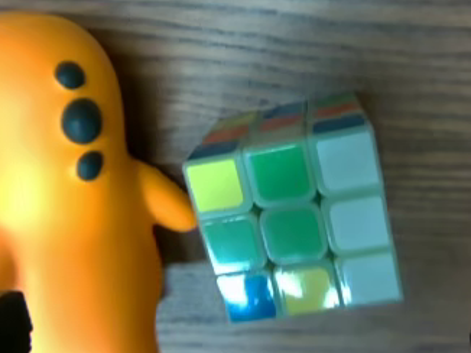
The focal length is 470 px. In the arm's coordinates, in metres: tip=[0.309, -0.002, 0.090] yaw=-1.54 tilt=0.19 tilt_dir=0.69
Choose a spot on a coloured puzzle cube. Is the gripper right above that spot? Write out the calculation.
Coloured puzzle cube: pixel (282, 167)
Spot straight below the gripper: (262, 221)
Error right in the picture ≈ 0.005 m
Error up in the picture ≈ 0.017 m
Picture right, in the arm's axes = (cos(yaw), sin(yaw)) = (cos(-1.54), sin(-1.54)) = (0.031, -1.000)
Picture up, in the arm's axes = (-sin(yaw), cos(yaw)) = (1.000, 0.031)
Move = error right × picture right + error up × picture up = 0.005 × (0.031, -1.000) + 0.017 × (1.000, 0.031) = (0.017, -0.004) m
New position = tip + move = (0.309, -0.002) + (0.017, -0.004) = (0.326, -0.006) m
Distance to move = √(0.017² + (-0.004)²) = 0.017 m
Lined up (within 0.02 m)? 0.017 < 0.02, so yes
